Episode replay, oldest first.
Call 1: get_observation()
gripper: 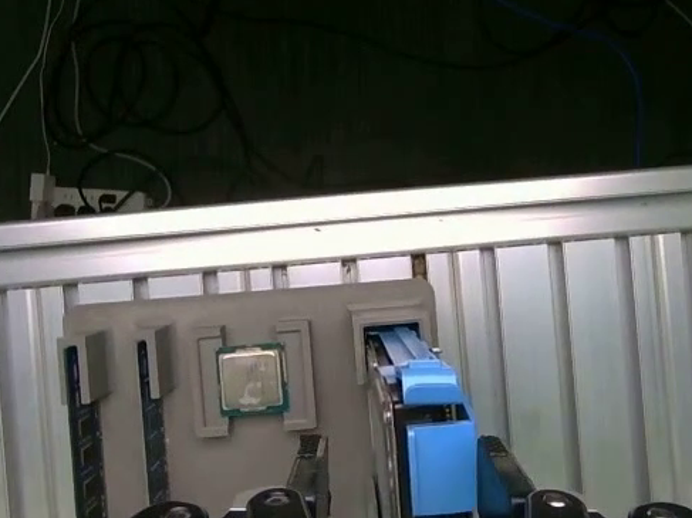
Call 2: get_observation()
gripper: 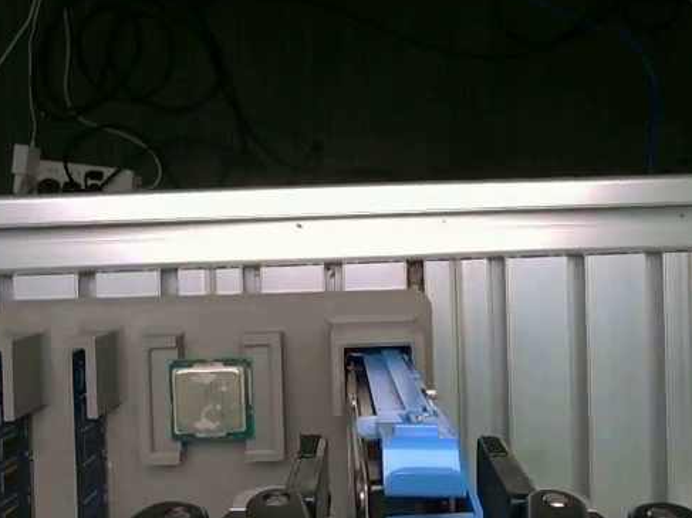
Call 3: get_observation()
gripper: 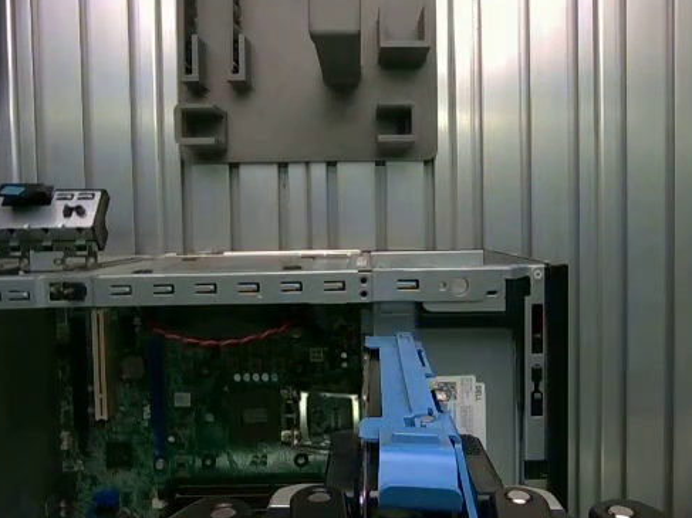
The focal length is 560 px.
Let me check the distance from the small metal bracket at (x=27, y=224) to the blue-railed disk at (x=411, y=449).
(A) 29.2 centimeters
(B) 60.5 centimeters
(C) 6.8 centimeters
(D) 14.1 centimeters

(A)

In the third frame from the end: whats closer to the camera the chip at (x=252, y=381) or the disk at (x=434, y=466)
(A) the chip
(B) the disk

(B)

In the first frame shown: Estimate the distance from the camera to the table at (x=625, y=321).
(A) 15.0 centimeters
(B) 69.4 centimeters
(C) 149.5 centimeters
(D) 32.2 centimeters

(D)

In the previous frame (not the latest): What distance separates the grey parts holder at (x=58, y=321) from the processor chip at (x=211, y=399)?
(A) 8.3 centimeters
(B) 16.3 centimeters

(A)

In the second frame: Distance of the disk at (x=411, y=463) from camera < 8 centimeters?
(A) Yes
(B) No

(B)

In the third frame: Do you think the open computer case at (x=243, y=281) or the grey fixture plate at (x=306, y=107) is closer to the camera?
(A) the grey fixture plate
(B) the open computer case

(B)

